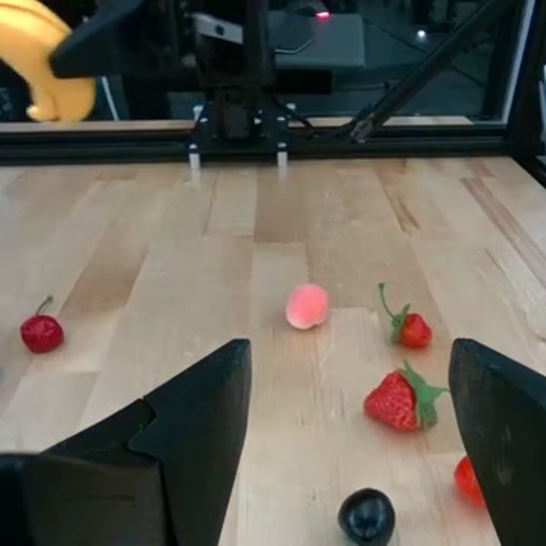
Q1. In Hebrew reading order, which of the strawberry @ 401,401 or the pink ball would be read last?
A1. the pink ball

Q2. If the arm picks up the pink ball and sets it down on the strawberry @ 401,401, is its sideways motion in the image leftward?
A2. no

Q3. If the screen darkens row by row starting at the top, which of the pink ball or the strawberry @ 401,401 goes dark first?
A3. the pink ball

